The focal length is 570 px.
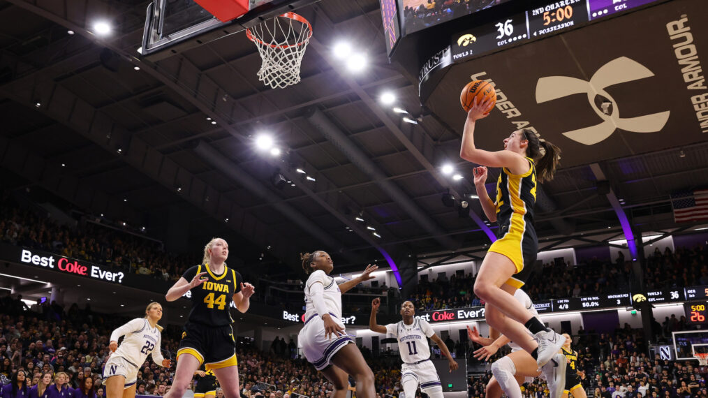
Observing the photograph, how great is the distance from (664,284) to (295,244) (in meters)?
21.7

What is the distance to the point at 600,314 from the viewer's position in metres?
34.3

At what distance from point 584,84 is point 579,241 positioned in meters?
27.4

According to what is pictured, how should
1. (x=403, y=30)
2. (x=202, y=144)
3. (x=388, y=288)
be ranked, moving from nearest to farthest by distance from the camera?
(x=403, y=30) < (x=202, y=144) < (x=388, y=288)

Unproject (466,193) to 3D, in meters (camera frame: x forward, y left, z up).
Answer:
(28.03, -5.52, 0.29)

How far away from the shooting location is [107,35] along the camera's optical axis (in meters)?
18.3

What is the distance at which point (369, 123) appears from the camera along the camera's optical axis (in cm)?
2428

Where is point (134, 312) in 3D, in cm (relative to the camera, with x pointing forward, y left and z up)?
(3222, 1235, -638)

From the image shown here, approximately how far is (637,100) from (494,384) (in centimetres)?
753

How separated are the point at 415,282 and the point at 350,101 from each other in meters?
18.5

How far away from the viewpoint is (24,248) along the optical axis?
21.5 meters

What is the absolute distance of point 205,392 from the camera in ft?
26.1

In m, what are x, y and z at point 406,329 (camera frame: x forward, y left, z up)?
(9.66, -0.88, -2.20)

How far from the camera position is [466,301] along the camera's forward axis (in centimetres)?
3506

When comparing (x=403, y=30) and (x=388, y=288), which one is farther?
(x=388, y=288)

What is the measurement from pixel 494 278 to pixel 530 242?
53 centimetres

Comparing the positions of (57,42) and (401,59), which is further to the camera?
(57,42)

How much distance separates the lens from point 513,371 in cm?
587

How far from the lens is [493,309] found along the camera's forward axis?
195 inches

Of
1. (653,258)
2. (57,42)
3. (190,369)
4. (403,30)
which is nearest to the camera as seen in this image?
(190,369)

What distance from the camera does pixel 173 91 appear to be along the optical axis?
23.0 m

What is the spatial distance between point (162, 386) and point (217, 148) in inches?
536
